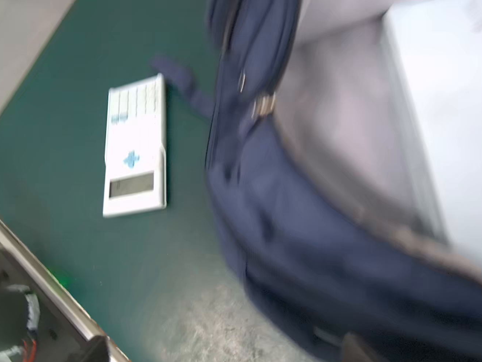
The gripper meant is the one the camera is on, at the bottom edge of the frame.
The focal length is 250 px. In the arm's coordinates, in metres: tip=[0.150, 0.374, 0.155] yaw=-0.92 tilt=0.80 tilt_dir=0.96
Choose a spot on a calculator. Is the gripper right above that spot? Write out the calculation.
Calculator: at (134, 146)
Spot straight below the gripper: (259, 318)
Gap right in the image ≈ -0.145 m
Gap up in the image ≈ 0.183 m
Image right, in the arm's axes = (cos(yaw), sin(yaw)) = (cos(-0.92), sin(-0.92)) = (0.606, -0.796)
Image up, in the arm's axes = (-sin(yaw), cos(yaw)) = (0.796, 0.606)
Move = gap right * image right + gap up * image up = -0.145 * (0.606, -0.796) + 0.183 * (0.796, 0.606) = (0.058, 0.226) m
New position = tip + move = (0.150, 0.374) + (0.058, 0.226) = (0.208, 0.600) m
Distance to move = sqrt(0.058^2 + 0.226^2) = 0.233 m
Lined up (within 0.02 m)? 0.233 >= 0.02, so no
